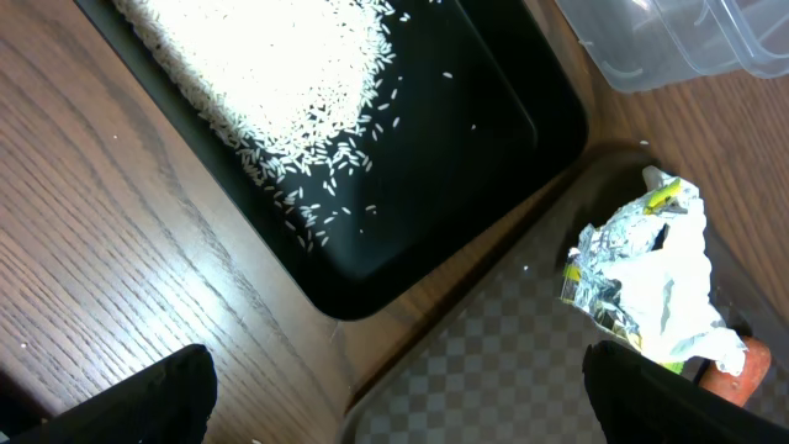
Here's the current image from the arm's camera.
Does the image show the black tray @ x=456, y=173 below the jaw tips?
no
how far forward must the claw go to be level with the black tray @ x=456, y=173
172 mm
